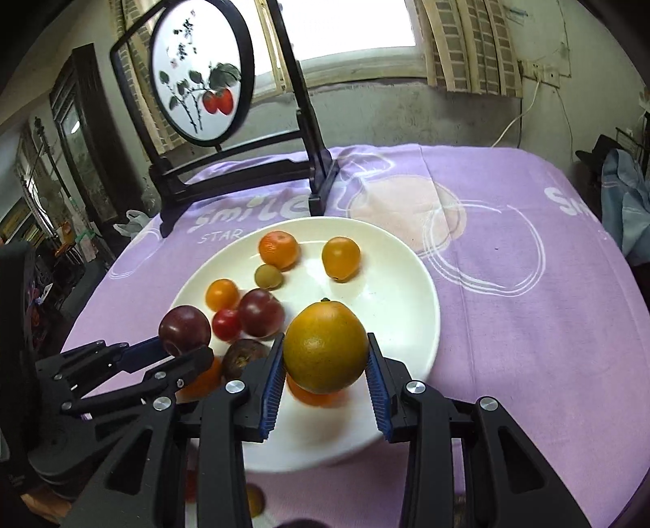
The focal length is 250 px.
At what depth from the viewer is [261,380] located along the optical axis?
8.1 centimetres

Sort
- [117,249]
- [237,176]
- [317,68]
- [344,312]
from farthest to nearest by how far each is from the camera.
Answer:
[117,249]
[317,68]
[237,176]
[344,312]

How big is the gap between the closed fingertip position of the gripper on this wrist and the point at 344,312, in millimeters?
34

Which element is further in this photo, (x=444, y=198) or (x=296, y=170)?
(x=296, y=170)

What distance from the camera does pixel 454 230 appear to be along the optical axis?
0.247m

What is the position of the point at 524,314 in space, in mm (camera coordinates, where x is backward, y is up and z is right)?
(-165, -33, 171)

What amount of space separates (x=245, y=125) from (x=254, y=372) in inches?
43.55

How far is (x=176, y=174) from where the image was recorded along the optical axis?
1.334ft

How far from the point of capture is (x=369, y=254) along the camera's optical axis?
243mm

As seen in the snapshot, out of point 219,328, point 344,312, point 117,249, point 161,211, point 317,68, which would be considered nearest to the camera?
point 344,312

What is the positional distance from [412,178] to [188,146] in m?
1.169

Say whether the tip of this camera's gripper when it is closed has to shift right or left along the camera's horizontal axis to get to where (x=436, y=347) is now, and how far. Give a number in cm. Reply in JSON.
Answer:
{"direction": "right", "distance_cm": 7.0}

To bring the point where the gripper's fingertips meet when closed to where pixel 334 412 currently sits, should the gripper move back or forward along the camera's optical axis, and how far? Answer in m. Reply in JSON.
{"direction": "forward", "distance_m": 0.027}

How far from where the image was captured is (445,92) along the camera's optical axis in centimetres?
64.5

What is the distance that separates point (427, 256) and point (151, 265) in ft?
1.400

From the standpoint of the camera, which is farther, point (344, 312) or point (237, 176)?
point (237, 176)

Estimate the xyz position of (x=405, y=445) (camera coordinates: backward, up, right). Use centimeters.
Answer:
(-13.5, -11.4, 5.3)

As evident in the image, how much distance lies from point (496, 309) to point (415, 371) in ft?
0.329

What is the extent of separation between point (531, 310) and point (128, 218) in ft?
4.978

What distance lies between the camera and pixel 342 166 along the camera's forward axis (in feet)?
1.392

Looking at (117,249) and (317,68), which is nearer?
(317,68)

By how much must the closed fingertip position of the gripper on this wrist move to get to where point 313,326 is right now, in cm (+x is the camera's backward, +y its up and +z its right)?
(3.1, 1.7, -0.6)

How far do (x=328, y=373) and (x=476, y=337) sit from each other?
14.2 cm

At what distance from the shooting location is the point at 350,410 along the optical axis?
15.4cm

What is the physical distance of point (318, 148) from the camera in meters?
0.336

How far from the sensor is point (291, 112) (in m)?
0.834

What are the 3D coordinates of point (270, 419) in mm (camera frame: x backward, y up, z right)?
(-71, -47, -18)
